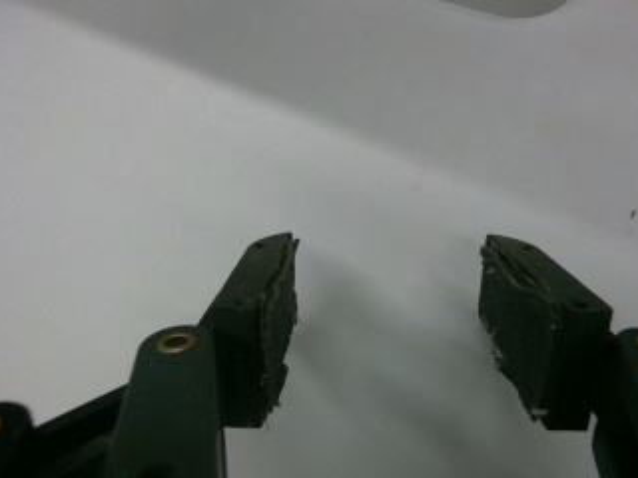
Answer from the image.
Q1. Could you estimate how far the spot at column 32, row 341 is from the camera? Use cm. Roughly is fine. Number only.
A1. 12

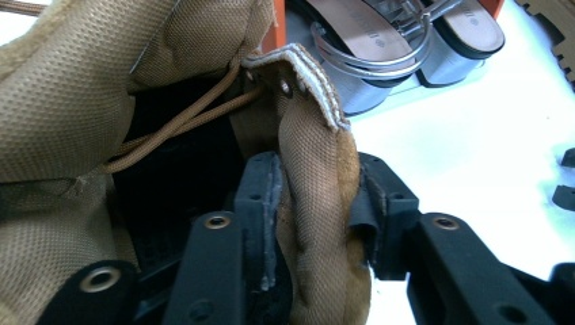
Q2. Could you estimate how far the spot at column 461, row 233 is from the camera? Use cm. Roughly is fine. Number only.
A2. 7

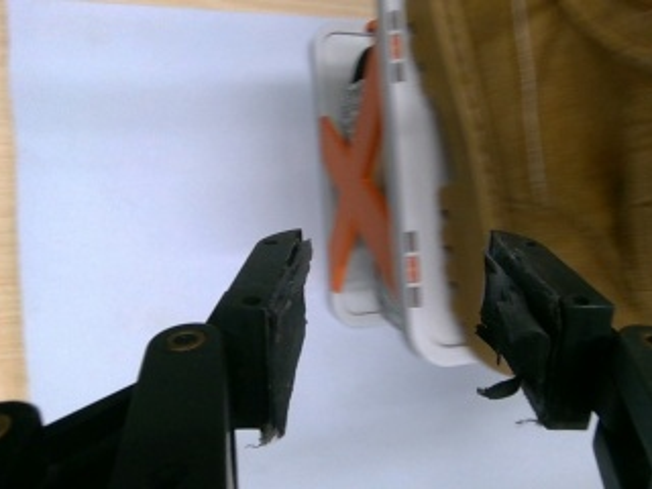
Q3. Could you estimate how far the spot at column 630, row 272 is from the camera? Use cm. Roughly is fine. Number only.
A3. 12

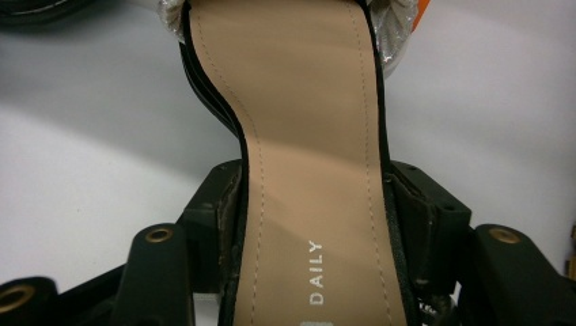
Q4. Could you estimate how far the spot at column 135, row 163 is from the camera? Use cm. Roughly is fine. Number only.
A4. 14

